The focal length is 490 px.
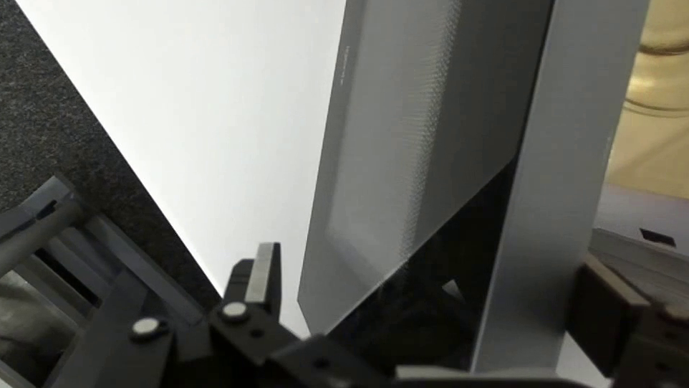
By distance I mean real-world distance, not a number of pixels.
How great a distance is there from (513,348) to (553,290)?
0.066ft

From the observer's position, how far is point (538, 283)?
14.1cm

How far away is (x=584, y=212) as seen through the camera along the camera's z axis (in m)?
0.14

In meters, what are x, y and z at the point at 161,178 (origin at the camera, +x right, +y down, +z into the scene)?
(-0.135, -0.012, 0.353)

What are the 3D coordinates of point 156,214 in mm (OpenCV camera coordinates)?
(-488, 54, 1243)

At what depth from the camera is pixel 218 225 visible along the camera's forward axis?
36.9 cm

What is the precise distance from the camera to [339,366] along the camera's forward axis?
89mm

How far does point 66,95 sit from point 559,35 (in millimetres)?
1273

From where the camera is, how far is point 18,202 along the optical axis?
3.818 feet

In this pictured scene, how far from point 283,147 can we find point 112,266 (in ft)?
3.15

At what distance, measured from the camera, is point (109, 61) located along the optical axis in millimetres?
330

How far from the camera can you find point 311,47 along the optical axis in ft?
1.19

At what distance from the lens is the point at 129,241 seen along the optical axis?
117.6cm

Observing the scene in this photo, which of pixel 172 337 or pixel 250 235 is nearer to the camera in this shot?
pixel 172 337

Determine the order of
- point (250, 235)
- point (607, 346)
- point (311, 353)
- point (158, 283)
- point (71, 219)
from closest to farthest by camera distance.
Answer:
point (311, 353) → point (607, 346) → point (250, 235) → point (71, 219) → point (158, 283)

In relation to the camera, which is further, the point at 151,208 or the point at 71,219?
the point at 151,208

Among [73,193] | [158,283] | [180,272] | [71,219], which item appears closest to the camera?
[71,219]

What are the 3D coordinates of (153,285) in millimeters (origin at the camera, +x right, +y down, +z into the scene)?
(-471, 224, 1179)

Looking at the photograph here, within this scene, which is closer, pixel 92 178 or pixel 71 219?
pixel 71 219

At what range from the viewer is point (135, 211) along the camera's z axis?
1.23 meters

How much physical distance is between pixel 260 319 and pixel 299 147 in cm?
26.9

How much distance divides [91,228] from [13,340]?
31.4cm

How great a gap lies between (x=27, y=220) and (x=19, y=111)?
0.922 ft
